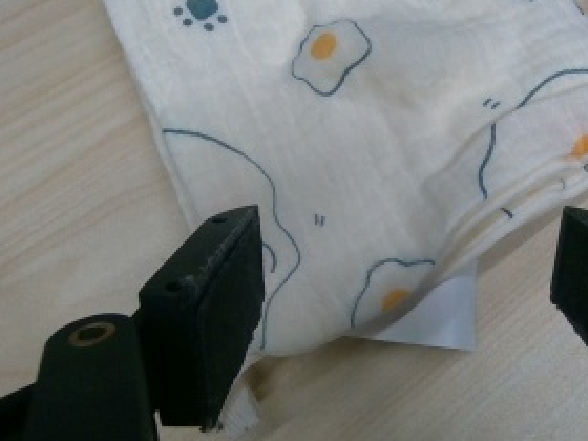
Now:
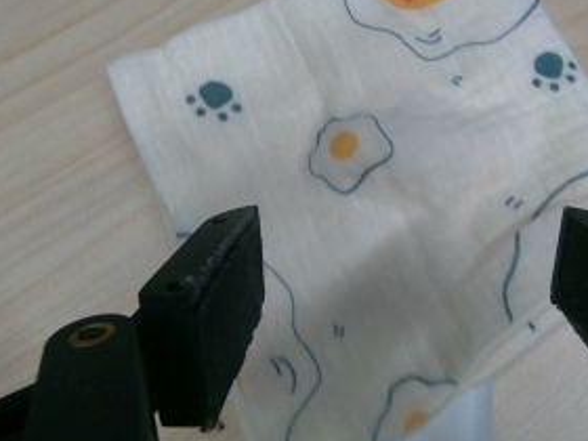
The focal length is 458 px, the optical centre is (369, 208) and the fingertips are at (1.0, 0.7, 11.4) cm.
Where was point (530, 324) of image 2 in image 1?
[507, 211]
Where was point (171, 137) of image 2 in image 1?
[158, 44]
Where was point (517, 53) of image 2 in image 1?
out of view
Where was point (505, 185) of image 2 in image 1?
[483, 88]
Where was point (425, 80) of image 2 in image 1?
out of view
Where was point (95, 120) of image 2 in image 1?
[89, 40]
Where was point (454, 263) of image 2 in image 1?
[433, 158]
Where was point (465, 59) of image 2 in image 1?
out of view
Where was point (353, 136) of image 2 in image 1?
[333, 37]
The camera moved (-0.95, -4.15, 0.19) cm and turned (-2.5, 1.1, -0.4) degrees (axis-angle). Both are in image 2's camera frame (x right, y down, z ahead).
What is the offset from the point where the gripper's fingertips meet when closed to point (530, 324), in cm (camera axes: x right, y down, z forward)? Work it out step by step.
Same point in image 1: (507, 211)
Lens distortion: small
With the camera's turn undone = (507, 211) rotated by (2.5, -1.1, 0.4) degrees = (498, 192)
Shift in y = 192 − 324 = -132 px
Pixels from centre = 192 − 208 = -16 px
Depth = (focal length × move down − pixels from centre × move ahead) ÷ shift = (458 × (-4.15) − (-16) × 0.19) ÷ (-132) = (-1900.7 − (-3.04)) ÷ (-132) = -1897.66 ÷ (-132) = 14.4 cm
Right of the camera = (x − centre x) × depth ÷ focal length = (530 − 369) × 14.4 ÷ 458 = 5.1 cm
Down from the camera = (y − centre y) × depth ÷ focal length = (324 − 208) × 14.4 ÷ 458 = 3.6 cm
Offset = (right, down, depth) − fingertips = (5.1, 3.6, 14.4) − (1.0, 0.7, 11.4) = (4.1, 2.9, 3.0) cm
Between the fingers? no
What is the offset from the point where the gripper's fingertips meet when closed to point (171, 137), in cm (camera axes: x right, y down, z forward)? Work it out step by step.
Same point in image 1: (158, 44)
Lens distortion: small
With the camera's turn undone = (158, 44) rotated by (2.5, -1.1, 0.4) degrees = (145, 18)
Shift in y = 18 − 137 = -119 px
Pixels from centre = 18 − 208 = -190 px
Depth = (focal length × move down − pixels from centre × move ahead) ÷ shift = (458 × (-4.15) − (-190) × 0.19) ÷ (-119) = (-1900.7 − (-36.1)) ÷ (-119) = -1864.6 ÷ (-119) = 15.7 cm
Right of the camera = (x − centre x) × depth ÷ focal length = (171 − 369) × 15.7 ÷ 458 = -6.8 cm
Down from the camera = (y − centre y) × depth ÷ focal length = (137 − 208) × 15.7 ÷ 458 = -2.4 cm
Offset = (right, down, depth) − fingertips = (-6.8, -2.4, 15.7) − (1.0, 0.7, 11.4) = (-7.8, -3.1, 4.3) cm
Between the fingers? no
